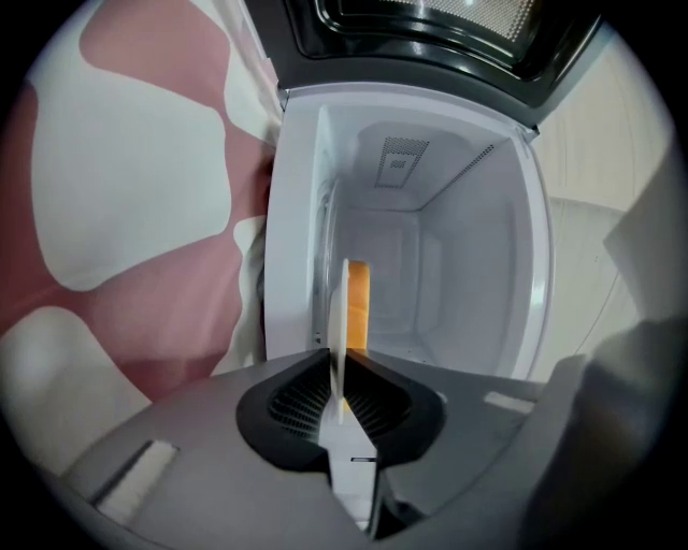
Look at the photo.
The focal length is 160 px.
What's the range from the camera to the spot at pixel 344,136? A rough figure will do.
14 centimetres
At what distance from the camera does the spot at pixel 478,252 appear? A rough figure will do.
16 centimetres
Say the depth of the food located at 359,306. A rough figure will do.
13 centimetres
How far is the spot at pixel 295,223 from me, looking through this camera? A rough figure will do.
10 centimetres
